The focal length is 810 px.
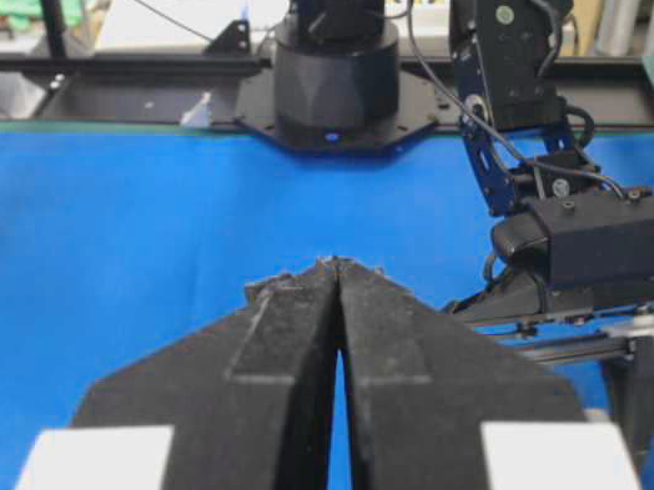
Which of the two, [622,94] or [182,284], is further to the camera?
[622,94]

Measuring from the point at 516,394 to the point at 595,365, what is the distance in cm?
49.2

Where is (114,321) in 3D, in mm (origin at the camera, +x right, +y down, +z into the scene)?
(-151, 54, 579)

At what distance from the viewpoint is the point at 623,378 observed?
1.356ft

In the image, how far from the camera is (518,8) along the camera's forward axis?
44.7 centimetres

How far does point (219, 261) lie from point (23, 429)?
199mm

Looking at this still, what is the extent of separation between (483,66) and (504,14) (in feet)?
0.102

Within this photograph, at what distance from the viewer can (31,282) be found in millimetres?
615

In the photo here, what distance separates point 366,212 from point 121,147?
0.256 metres

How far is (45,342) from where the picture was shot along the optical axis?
22.11 inches

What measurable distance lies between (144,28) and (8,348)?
71.7cm

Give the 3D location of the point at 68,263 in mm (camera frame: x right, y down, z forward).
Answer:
(-201, 15, 634)

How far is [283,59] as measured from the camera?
0.767 meters

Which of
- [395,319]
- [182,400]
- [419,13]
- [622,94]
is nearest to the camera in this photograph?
[182,400]

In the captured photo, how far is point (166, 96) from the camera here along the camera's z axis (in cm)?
88.3

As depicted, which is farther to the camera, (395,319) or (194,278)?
(194,278)

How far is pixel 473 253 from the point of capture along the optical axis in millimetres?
646

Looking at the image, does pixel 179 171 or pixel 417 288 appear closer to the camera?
pixel 417 288

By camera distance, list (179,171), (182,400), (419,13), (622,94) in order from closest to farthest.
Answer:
(182,400), (179,171), (622,94), (419,13)

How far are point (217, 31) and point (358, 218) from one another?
60.3 centimetres

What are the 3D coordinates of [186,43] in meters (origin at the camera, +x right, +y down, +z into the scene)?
(-0.192, -0.277, 1.118)

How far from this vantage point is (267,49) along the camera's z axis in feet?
3.301

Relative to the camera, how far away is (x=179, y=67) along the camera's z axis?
0.930 meters
